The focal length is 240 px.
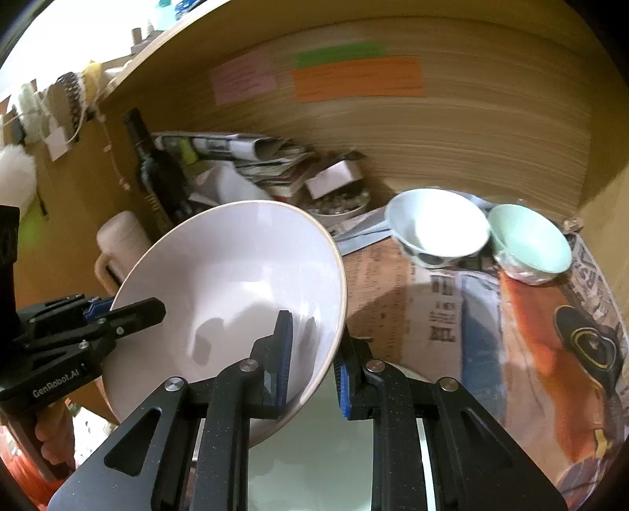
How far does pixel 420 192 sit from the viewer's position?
33.3 centimetres

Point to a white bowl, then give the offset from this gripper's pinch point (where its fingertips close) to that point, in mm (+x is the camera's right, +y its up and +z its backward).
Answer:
[436,224], offset (195, 89, -198)

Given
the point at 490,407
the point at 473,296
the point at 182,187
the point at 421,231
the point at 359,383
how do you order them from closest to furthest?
the point at 359,383, the point at 490,407, the point at 473,296, the point at 182,187, the point at 421,231

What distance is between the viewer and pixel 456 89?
0.233 m

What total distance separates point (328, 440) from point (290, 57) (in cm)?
50.0

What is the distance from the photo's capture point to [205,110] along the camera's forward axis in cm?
41.9

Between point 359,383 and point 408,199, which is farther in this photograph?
point 408,199

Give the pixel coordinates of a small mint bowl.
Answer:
(531,240)

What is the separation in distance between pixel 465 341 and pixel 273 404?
223 mm

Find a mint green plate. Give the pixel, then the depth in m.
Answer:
(319, 444), 0.156 m

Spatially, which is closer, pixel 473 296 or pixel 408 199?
pixel 473 296

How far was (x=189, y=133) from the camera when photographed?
0.321 meters

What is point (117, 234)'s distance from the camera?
0.281 m

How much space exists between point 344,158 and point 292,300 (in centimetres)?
26.9

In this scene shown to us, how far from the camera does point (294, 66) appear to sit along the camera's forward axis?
0.305 m

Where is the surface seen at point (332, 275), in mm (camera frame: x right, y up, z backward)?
(12, -7, -112)

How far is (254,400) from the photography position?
2.56 inches

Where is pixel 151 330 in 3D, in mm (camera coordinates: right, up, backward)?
(-113, -52, -144)

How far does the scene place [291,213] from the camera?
0.459ft

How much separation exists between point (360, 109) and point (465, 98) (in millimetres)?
170

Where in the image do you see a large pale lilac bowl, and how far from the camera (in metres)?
(236, 283), 0.174 metres
